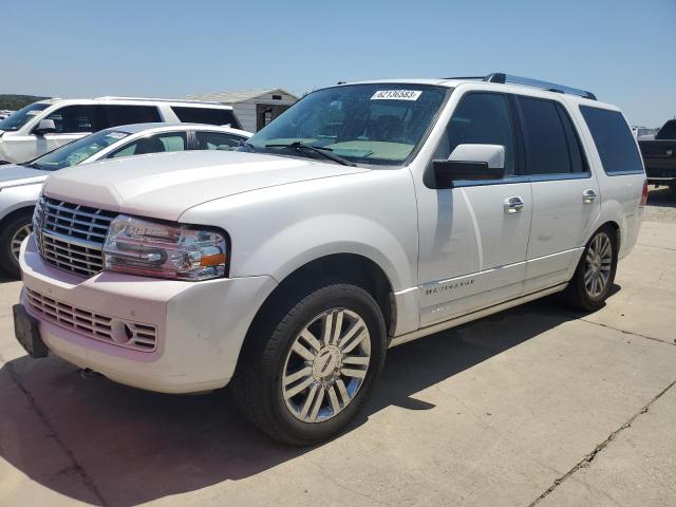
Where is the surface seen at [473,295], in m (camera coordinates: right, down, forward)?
(0.86, 0.26, 3.71)

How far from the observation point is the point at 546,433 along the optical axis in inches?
126

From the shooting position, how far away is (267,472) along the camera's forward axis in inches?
108

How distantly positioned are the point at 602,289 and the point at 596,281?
0.17m

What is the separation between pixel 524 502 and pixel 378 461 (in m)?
0.69

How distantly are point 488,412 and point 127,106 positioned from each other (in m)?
8.02

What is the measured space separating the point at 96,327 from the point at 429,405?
1914mm

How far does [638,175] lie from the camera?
553 centimetres

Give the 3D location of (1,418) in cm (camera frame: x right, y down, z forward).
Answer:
(-180, 89, 315)

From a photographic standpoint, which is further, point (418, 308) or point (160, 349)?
point (418, 308)

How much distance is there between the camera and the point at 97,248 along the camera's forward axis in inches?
102

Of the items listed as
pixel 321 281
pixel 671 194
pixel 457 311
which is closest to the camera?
pixel 321 281

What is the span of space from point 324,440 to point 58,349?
4.49 feet

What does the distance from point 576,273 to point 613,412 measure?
175 cm

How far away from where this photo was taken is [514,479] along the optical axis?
2.78 metres

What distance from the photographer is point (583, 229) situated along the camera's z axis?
15.3 ft

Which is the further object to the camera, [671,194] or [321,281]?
[671,194]

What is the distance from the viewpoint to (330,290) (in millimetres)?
2812

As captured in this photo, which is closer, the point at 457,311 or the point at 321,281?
the point at 321,281

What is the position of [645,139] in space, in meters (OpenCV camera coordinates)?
(7.68, -2.83, 14.65)

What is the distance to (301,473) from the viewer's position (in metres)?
2.75

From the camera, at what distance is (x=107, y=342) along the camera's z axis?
8.27 feet

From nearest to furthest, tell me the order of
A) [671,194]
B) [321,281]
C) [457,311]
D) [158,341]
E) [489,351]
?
[158,341] < [321,281] < [457,311] < [489,351] < [671,194]
